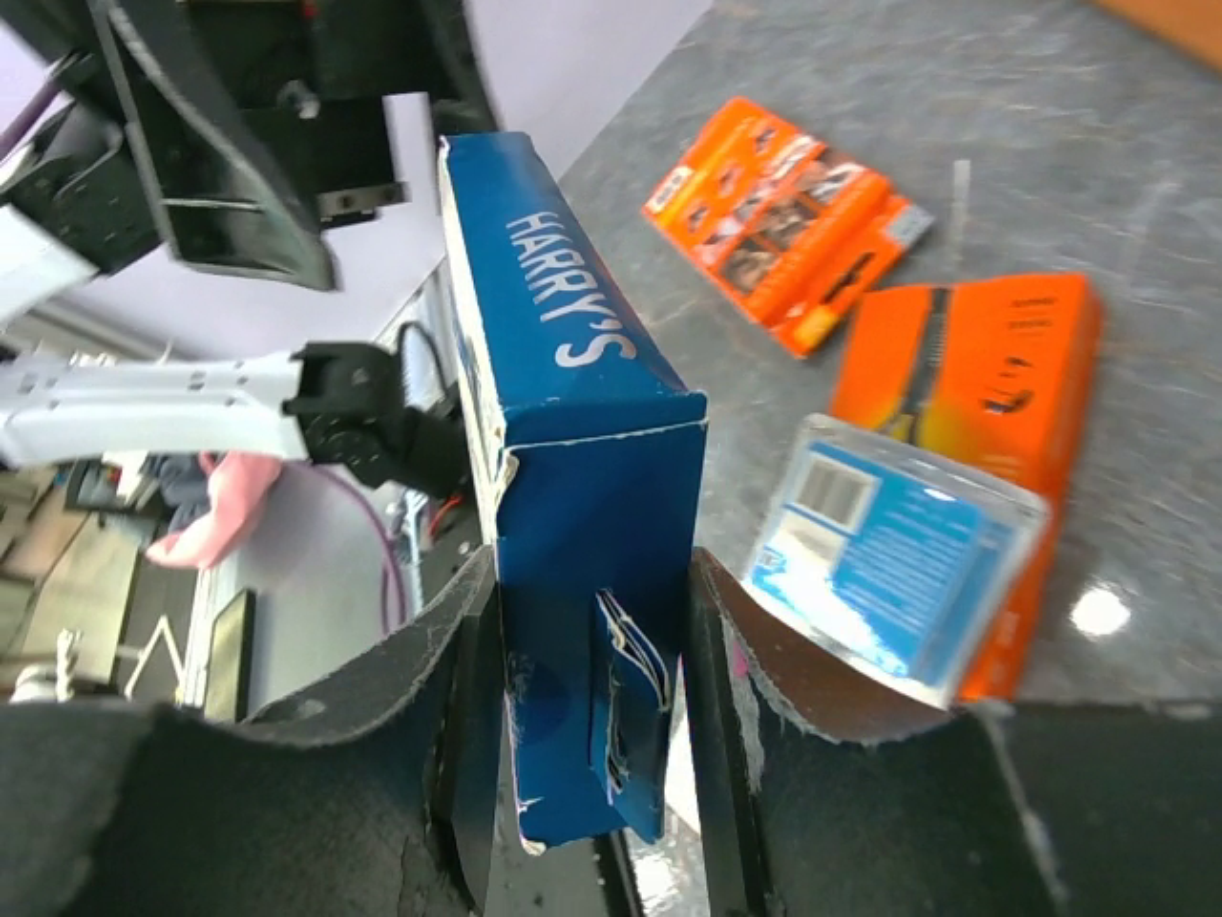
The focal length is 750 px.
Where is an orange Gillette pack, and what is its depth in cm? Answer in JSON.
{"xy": [795, 228], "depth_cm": 42.0}
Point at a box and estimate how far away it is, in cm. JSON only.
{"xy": [583, 421], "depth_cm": 10.8}
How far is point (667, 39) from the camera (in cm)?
66.8
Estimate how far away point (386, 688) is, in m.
0.080
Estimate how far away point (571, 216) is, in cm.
17.6
